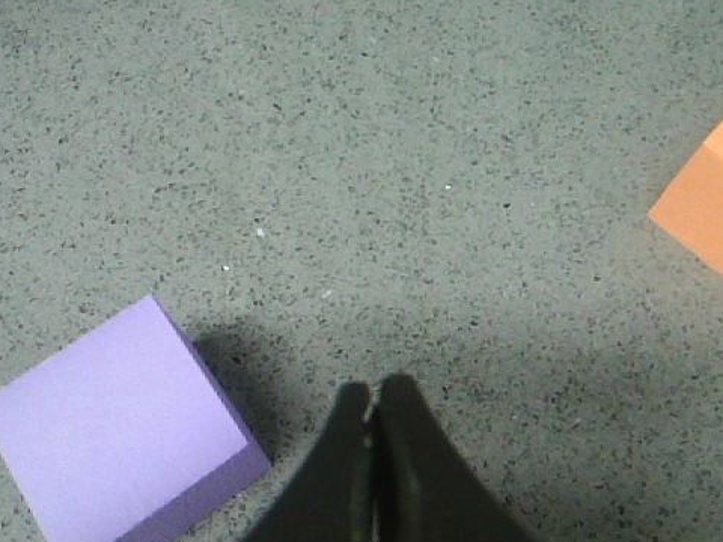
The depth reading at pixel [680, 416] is 29.0 cm.
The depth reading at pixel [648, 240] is 31.5 cm.
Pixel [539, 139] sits 33.2 cm from the camera.
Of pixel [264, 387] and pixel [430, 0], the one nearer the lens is pixel [264, 387].
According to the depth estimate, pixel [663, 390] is 29.3 cm from the camera.
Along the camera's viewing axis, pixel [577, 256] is 31.2 cm out.
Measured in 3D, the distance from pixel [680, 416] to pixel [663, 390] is 1.1 cm.
